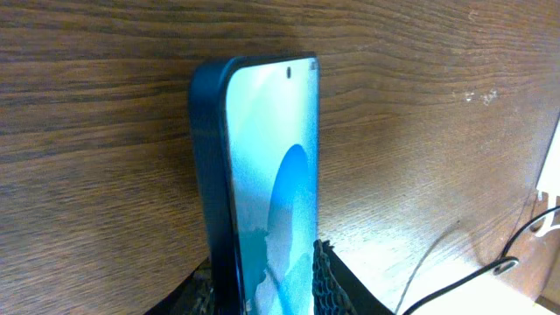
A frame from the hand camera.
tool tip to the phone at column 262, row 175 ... 3.1cm
